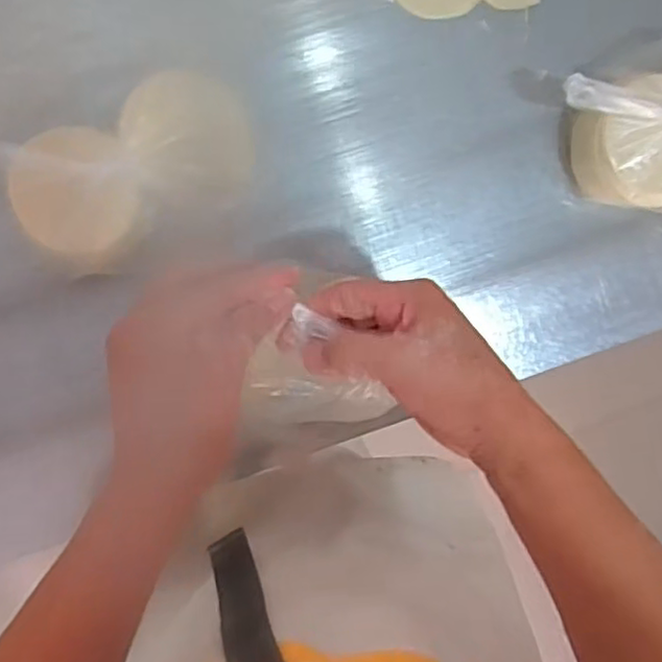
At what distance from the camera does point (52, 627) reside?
0.32 meters

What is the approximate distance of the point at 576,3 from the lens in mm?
543

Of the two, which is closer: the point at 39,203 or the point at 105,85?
the point at 39,203

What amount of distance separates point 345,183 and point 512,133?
0.14 meters

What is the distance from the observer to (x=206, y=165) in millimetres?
493

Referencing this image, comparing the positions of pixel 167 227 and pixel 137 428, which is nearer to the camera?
pixel 137 428

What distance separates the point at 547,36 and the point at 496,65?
0.146 ft

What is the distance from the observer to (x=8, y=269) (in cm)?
52.4

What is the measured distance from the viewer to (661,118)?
50.1cm

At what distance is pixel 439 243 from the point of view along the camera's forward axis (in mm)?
558

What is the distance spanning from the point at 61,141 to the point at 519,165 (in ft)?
1.13

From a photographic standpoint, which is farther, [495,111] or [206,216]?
[495,111]

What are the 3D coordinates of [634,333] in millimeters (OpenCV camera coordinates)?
(255, 2, 591)

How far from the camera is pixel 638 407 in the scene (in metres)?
1.66

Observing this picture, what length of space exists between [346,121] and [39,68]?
23.2 centimetres

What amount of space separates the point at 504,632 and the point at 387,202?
320 mm

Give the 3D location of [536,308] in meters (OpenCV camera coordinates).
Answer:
(0.168, -0.018, 0.575)

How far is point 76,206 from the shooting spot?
471mm

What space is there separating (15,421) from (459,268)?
1.212 ft

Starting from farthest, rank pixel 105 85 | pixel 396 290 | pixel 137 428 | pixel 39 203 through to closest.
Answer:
pixel 105 85, pixel 39 203, pixel 396 290, pixel 137 428

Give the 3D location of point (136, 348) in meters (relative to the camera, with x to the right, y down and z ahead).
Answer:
(-0.104, 0.009, 0.370)

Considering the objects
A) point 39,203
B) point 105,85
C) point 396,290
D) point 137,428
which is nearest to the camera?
point 137,428

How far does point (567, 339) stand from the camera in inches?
23.00
